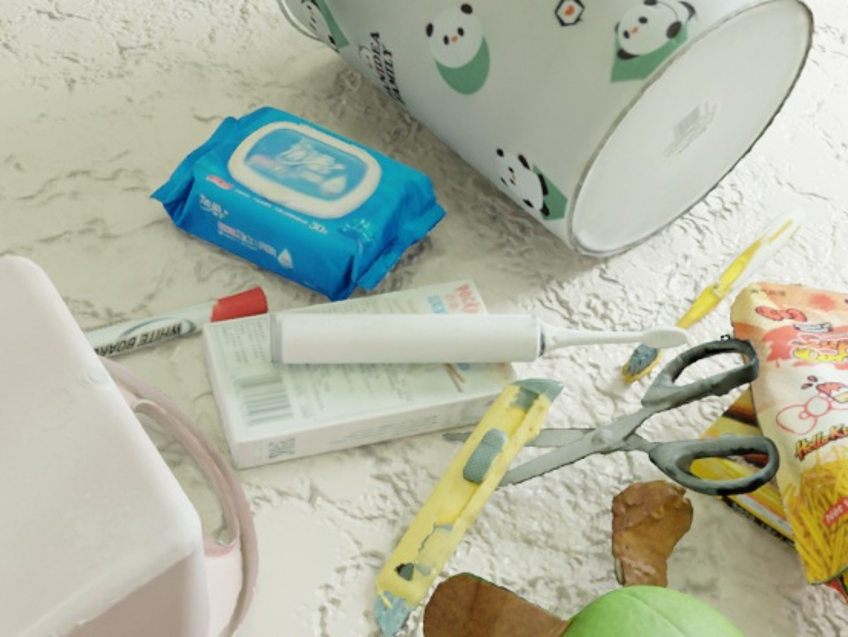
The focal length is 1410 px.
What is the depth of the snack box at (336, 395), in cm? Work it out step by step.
Edges: (222, 427), (513, 371)
True span ≈ 16.0 cm
Span in the image = √((513 - 222)² + (427 - 371)²) = 296 px
Depth = focal length · true span / span in the image = 1410 · 16.0 / 296 = 76.2 cm
